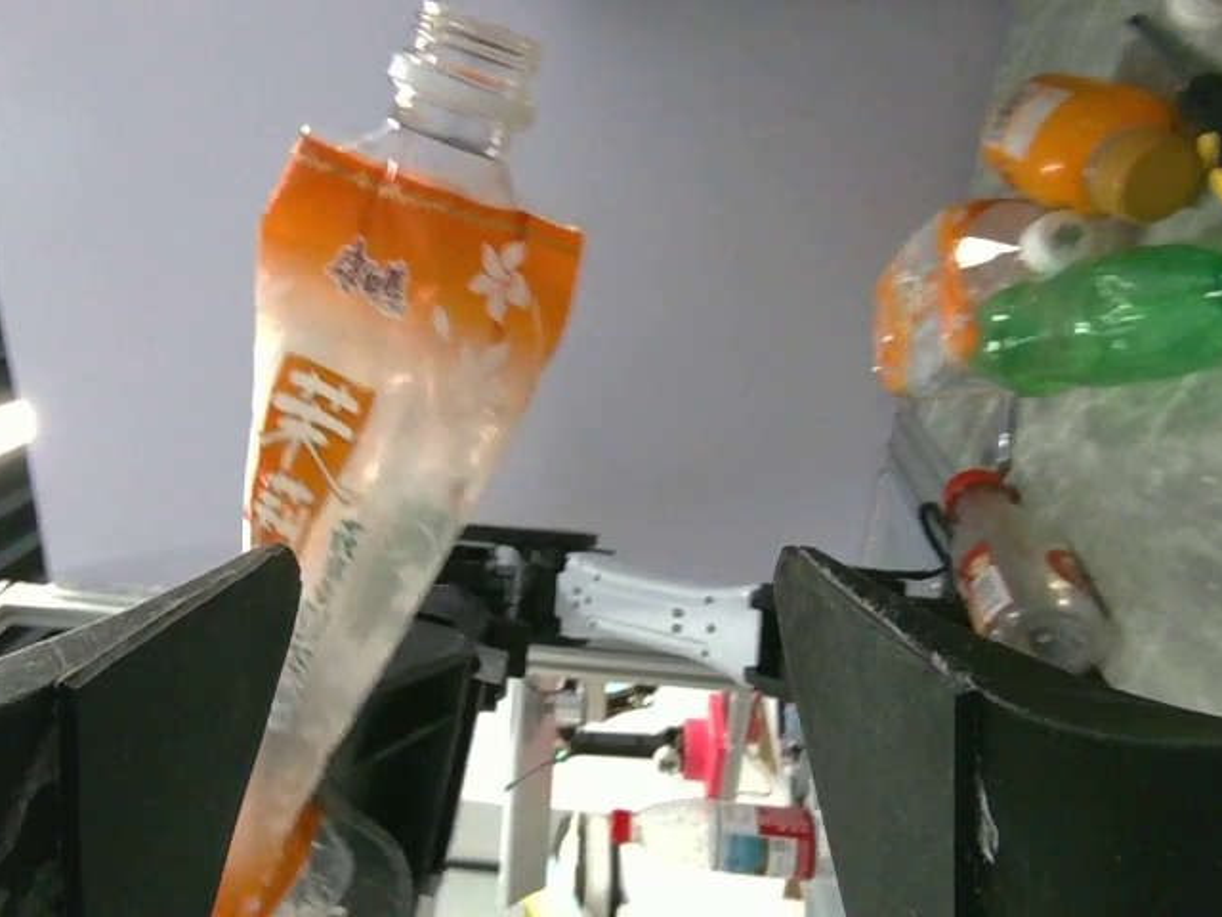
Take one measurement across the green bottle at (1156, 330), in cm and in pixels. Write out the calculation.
Actual size ~ 5.6 cm
Opposite edges: (1144, 247), (1163, 377)
Apparent size = sqrt((1163 - 1144)**2 + (377 - 247)**2) = 131 px
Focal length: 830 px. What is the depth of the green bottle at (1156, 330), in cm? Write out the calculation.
Depth = focal length * actual size / apparent size = 830 * 5.6 / 131 = 35.5 cm
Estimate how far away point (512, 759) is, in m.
1.053
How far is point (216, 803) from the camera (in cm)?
11.4
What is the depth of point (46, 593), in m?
0.913
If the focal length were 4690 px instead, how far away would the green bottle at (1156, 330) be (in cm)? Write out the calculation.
Depth = focal length * actual size / apparent size = 4690 * 5.6 / 131 = 200.5 cm
